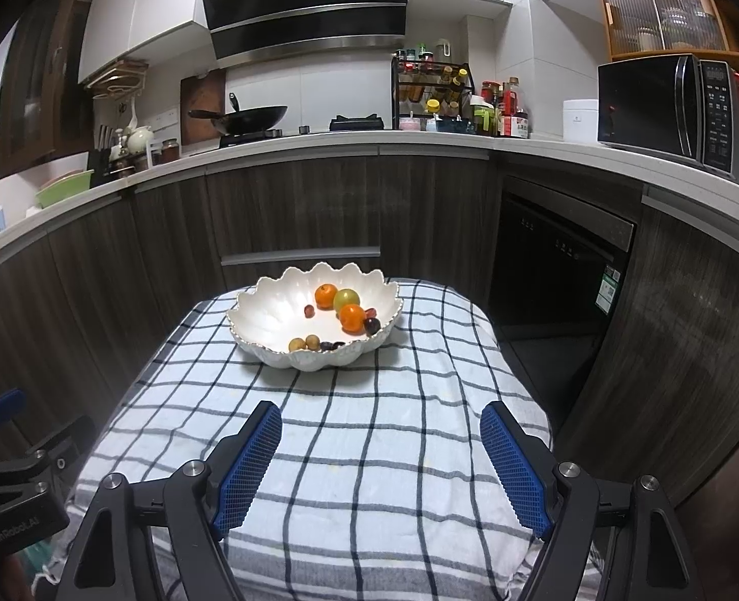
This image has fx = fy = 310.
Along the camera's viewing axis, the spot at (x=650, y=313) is 33.4 cm out.
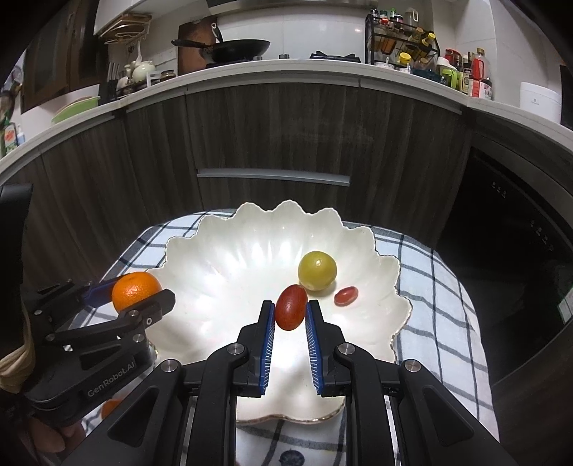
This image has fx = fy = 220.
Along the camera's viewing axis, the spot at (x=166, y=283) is 23.3 cm out.
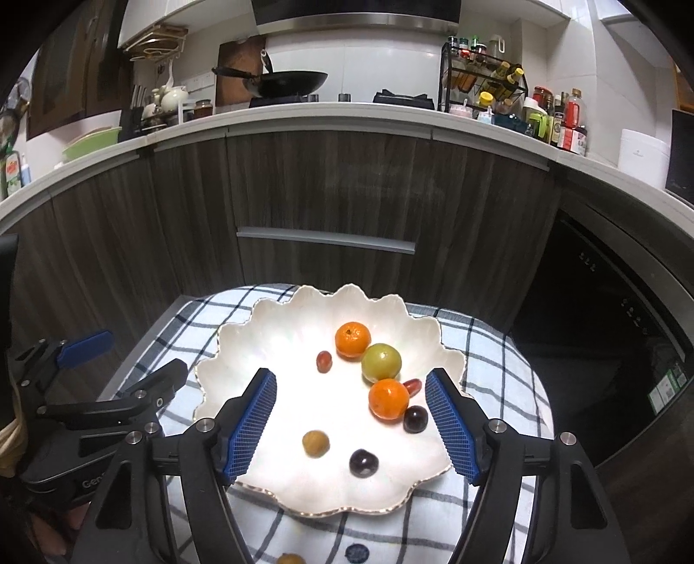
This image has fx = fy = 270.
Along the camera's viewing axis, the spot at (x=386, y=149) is 61.6 cm out.
